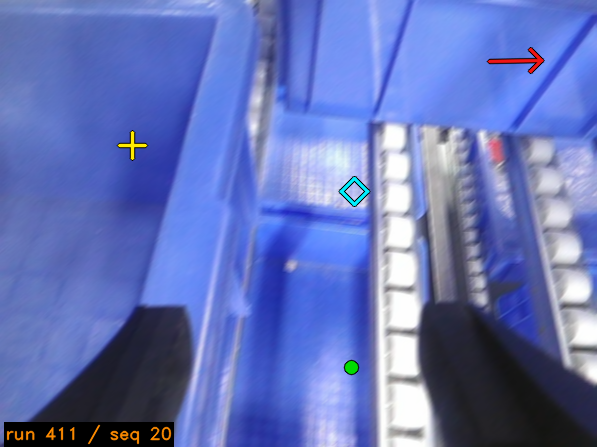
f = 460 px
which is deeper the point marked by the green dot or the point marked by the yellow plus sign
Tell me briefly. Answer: That's the point marked by the green dot.
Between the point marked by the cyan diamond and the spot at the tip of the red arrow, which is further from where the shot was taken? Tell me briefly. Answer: The point marked by the cyan diamond lies farther out.
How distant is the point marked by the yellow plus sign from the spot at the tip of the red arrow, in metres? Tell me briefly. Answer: approx 0.33 meters
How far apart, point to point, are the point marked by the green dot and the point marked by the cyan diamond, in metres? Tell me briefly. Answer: Looks like 0.34 meters.
